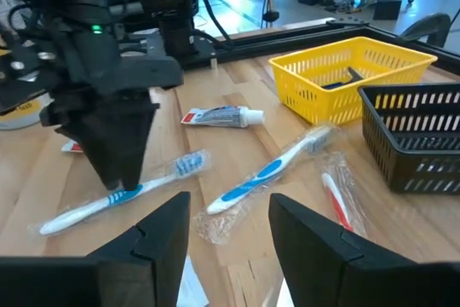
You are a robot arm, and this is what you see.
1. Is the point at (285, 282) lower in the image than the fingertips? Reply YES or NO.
YES
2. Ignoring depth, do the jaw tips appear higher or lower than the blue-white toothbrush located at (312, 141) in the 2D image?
lower
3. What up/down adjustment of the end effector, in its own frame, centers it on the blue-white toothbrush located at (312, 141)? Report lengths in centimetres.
3.0 down
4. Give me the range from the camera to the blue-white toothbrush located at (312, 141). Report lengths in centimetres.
27.8
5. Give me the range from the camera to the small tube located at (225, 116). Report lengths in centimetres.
33.5
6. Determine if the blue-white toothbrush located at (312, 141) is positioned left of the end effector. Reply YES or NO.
NO
